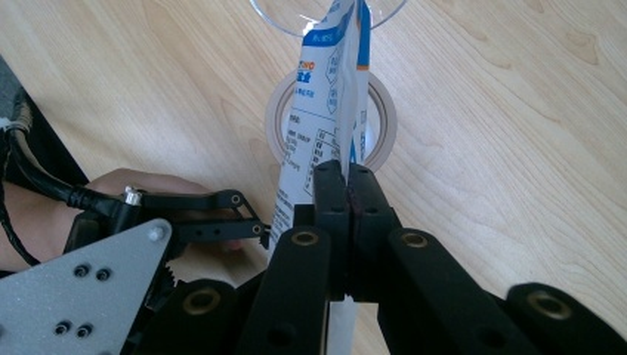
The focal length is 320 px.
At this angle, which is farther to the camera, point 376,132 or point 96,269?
point 376,132

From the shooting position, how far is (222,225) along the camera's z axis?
0.617 ft

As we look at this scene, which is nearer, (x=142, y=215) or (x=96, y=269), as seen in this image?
(x=96, y=269)

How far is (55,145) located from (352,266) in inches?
13.40

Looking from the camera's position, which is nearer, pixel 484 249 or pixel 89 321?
pixel 89 321

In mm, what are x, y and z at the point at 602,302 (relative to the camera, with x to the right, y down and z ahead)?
(243, 105, 269)

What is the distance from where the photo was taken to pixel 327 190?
0.09 meters

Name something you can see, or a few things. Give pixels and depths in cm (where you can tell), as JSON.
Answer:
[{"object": "pouch", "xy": [326, 111], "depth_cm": 14.3}, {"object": "glass cup", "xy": [281, 18]}]

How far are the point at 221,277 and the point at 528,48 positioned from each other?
34.2 cm

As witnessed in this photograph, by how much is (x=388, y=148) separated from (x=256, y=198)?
0.14 m

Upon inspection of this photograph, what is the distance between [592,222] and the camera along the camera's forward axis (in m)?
0.27

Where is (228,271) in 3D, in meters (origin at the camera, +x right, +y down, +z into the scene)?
(-0.073, 0.081, 0.278)

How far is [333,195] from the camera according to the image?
0.293 feet

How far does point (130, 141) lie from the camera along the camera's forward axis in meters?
0.29

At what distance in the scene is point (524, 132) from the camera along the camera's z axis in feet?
0.93

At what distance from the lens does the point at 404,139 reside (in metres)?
0.28

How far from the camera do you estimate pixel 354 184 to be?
0.319ft

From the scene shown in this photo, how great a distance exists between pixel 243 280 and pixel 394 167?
6.43 inches
